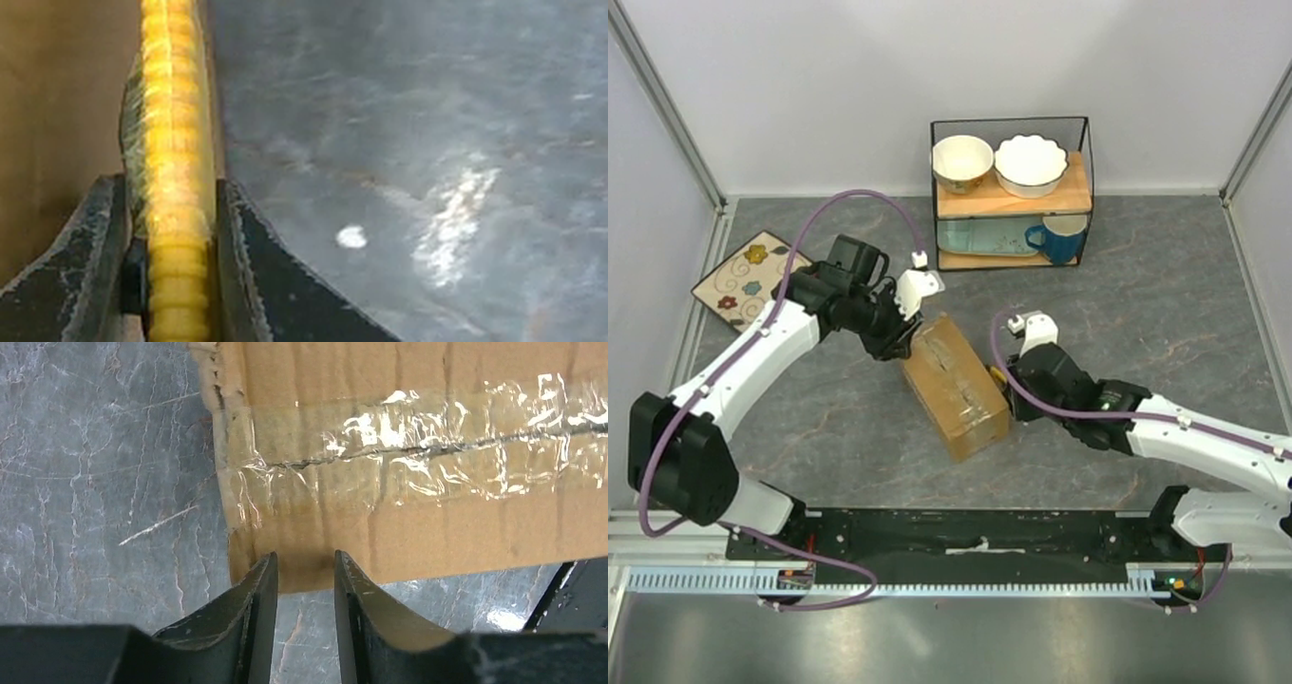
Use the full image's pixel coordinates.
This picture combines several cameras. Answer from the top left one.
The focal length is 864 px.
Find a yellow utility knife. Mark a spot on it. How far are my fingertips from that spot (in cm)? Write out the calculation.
Where the fingertips would meet: at (174, 199), depth ≈ 14.9 cm
Yellow utility knife: at (173, 78), depth ≈ 12.7 cm
Ahead = object depth − fingertip depth = 12.7 − 14.9 = -2.2 cm
Right of the fingertips ≈ 0.0 cm
Down from the fingertips ≈ -2.1 cm
Straight-line distance = √(ahead² + right² + down²) = √((-2.2)² + 0.0² + (-2.1)²) = 3.0 cm
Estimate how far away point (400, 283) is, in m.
0.238
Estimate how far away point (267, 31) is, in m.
0.243
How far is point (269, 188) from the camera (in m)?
0.244
